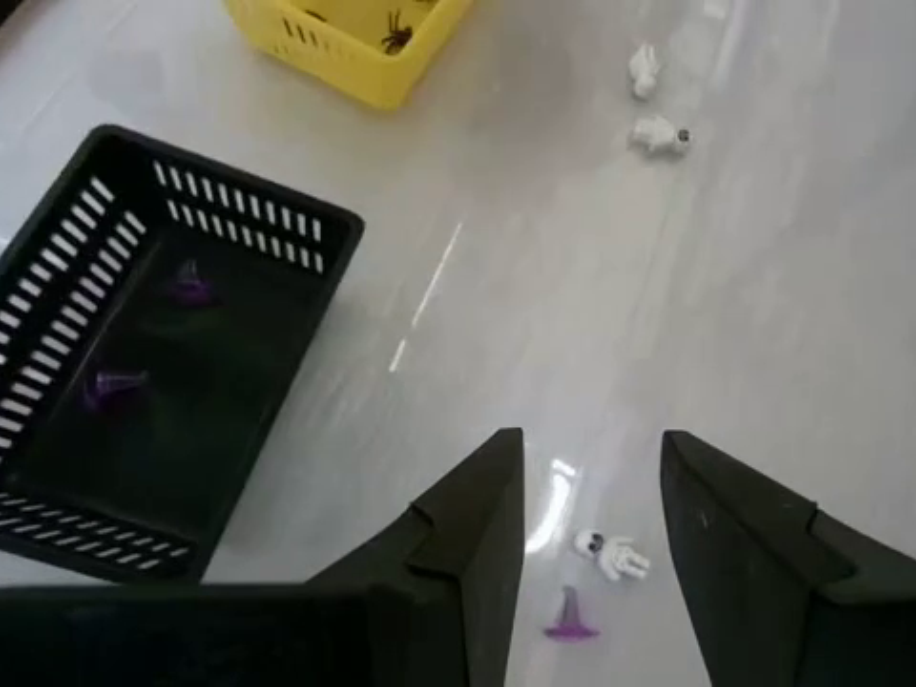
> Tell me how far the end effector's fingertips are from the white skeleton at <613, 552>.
7.3 inches
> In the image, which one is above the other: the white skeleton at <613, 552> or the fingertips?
the fingertips
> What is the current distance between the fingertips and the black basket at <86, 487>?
9.4 inches
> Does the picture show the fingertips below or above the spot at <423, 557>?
above
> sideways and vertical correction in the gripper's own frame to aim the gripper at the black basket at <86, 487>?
7.6 inches to the left; 3.2 inches down
